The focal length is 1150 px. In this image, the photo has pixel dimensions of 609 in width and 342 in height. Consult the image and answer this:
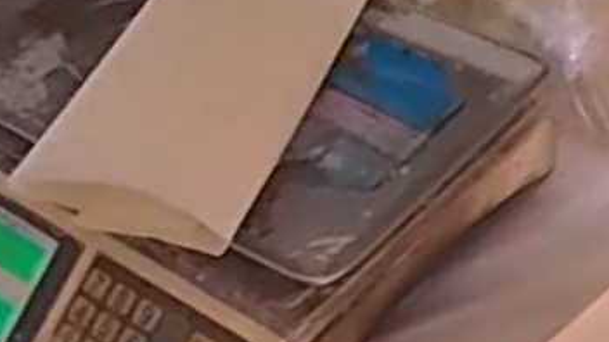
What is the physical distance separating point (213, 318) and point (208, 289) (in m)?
0.02

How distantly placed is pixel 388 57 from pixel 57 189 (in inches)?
9.17

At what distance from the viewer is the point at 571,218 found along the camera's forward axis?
0.69m

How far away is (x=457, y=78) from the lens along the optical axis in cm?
67.6

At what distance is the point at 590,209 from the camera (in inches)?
27.11

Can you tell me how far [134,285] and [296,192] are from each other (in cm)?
9.4

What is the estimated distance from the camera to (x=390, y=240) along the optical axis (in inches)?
22.84

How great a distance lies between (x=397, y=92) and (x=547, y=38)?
11.7 cm

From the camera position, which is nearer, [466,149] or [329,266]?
[329,266]

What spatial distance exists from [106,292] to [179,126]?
0.09 m

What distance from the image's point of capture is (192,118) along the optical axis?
1.834 feet

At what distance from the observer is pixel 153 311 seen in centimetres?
57.2

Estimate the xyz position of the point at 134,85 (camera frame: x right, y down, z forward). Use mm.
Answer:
(-85, -43, 585)

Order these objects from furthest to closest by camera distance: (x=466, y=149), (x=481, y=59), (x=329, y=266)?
(x=481, y=59) → (x=466, y=149) → (x=329, y=266)

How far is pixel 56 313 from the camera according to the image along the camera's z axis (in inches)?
23.38

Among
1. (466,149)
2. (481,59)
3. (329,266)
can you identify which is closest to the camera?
(329,266)

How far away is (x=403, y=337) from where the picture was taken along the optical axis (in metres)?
0.64

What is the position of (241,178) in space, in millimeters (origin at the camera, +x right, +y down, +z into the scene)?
(-30, 4, 548)

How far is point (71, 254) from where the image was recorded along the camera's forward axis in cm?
60.3

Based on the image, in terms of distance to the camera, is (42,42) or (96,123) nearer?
(96,123)

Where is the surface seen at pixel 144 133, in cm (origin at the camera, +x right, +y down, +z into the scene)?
(-7.6, -1.8, 55.9)

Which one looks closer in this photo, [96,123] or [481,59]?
[96,123]

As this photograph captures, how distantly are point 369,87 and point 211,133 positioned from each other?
0.454ft
